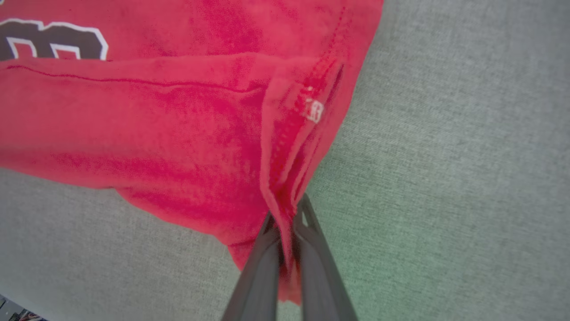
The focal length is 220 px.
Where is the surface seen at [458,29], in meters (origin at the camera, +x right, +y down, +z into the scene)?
(0.087, -0.064, 0.105)

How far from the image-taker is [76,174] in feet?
0.375

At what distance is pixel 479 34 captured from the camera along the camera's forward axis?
10.4 centimetres

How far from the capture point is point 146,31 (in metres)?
0.109

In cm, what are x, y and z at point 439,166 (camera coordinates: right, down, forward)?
(7.5, 0.4, 10.4)

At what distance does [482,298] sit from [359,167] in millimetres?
88

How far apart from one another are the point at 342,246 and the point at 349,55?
0.297 feet

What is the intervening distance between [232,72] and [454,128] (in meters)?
0.109

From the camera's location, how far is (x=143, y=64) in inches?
4.21

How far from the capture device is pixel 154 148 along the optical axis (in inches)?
4.15

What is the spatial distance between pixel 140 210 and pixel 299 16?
0.130 m

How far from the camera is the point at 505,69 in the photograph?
0.102m

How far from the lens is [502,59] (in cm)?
10.3

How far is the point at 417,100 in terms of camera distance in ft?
0.346

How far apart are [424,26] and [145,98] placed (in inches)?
5.59

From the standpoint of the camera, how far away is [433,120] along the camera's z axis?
105mm

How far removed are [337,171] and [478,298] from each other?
3.67 inches

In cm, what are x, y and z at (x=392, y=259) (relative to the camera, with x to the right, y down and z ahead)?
(5.3, 5.0, 10.7)
